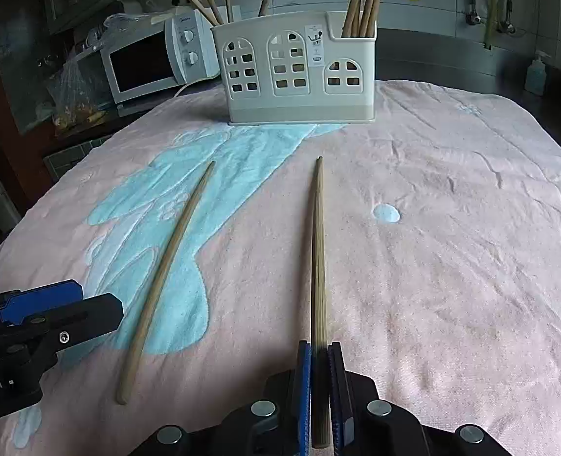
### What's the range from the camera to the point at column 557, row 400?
The point at column 557, row 400 is at a depth of 79 mm.

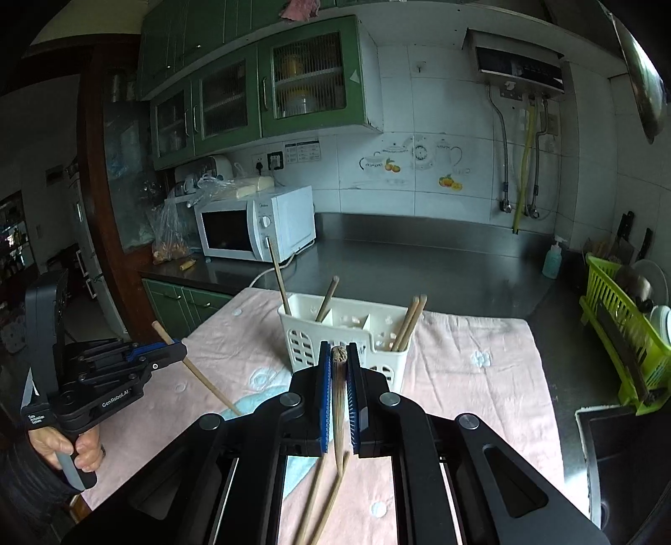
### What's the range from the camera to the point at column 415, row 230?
The point at column 415, row 230 is at a depth of 1035 mm.

